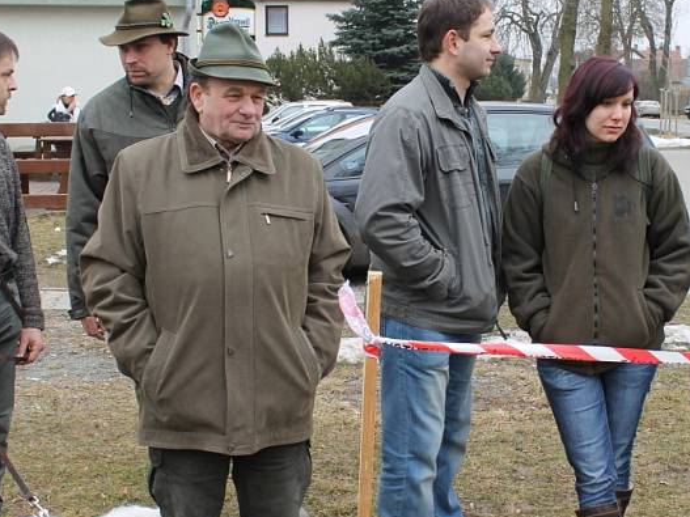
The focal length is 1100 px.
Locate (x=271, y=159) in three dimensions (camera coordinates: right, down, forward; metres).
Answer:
(-0.21, -0.29, 3.20)

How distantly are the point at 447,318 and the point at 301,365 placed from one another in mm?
829

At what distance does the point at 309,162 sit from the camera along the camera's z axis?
130 inches

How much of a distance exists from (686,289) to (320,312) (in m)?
1.45

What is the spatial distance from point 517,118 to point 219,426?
27.9ft

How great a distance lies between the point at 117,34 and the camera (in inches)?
162

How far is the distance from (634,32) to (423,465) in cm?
6236

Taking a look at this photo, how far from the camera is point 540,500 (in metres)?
5.08

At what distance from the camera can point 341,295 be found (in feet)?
11.7

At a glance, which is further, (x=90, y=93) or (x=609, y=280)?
(x=90, y=93)

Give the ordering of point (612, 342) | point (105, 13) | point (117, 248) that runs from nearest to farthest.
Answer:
point (117, 248) → point (612, 342) → point (105, 13)

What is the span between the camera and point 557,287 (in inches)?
153

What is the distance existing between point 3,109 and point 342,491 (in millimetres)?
2408

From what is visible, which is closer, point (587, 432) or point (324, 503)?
point (587, 432)

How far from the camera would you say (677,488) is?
517 centimetres

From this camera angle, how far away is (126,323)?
10.1 ft

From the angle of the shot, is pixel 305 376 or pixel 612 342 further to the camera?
pixel 612 342

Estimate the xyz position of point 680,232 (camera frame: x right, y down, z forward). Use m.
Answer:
(1.19, -0.09, 3.85)

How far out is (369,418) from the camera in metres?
3.40

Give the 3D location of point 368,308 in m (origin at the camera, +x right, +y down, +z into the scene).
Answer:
(0.07, 0.16, 3.46)

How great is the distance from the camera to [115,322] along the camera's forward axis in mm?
3080

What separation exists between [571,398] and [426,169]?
3.09 feet

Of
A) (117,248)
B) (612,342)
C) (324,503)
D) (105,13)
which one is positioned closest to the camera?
(117,248)
